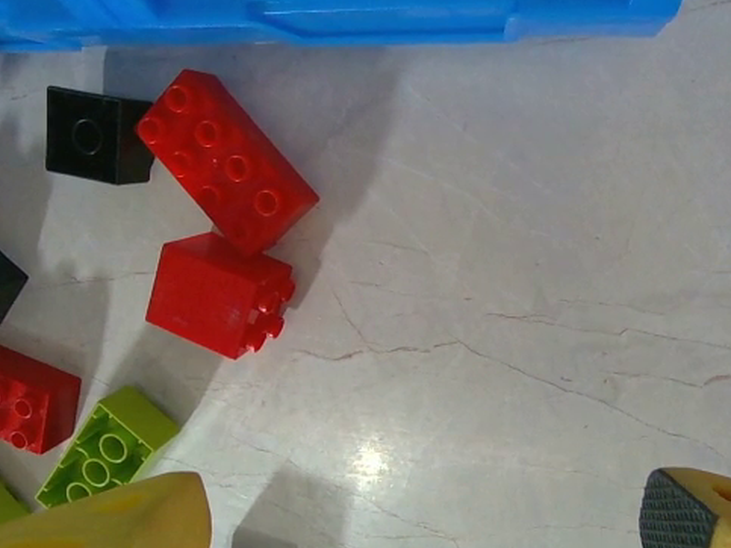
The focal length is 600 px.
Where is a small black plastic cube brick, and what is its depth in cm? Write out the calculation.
Pixel: (96, 144)
Endpoints: (47, 129), (144, 145)
Span in the image = sqrt((144 - 47)^2 + (145 - 129)^2) = 98 px
True span ≈ 3.5 cm
Distance = focal length * true span / span in the image = 600 * 3.5 / 98 = 21.4 cm
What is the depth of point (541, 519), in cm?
23.8
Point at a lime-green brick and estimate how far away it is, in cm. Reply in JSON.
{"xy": [126, 429], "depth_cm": 25.1}
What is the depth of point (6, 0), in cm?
17.8
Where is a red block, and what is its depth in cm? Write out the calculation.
Pixel: (197, 129)
Endpoints: (165, 91), (285, 232)
Span in the image = sqrt((285 - 165)^2 + (232 - 91)^2) = 185 px
True span ≈ 6.4 cm
Distance = focal length * true span / span in the image = 600 * 6.4 / 185 = 20.8 cm
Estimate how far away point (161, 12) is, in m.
0.169
